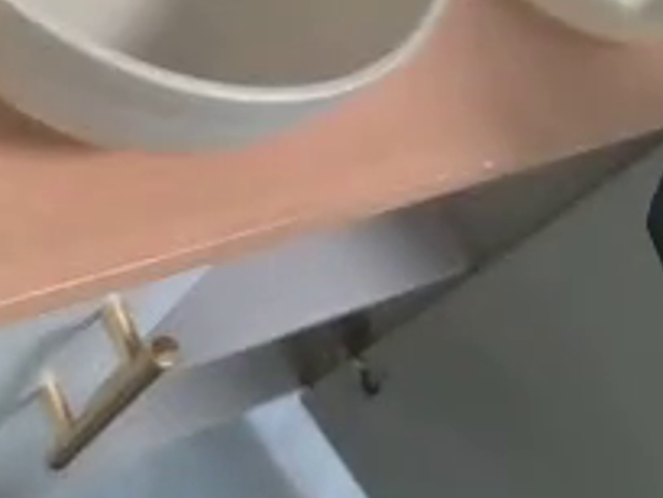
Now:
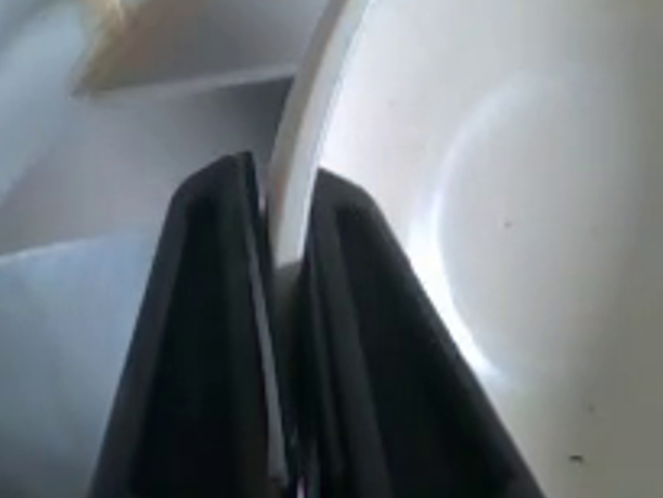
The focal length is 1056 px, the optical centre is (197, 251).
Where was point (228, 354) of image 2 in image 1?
on the gripper
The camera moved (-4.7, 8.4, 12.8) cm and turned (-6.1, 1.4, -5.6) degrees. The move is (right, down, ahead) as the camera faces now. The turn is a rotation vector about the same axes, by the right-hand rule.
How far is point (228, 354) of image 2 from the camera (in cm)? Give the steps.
Same point in image 1: it moves with the camera, so can't triangulate
Estimated depth ≈ 9.0 cm
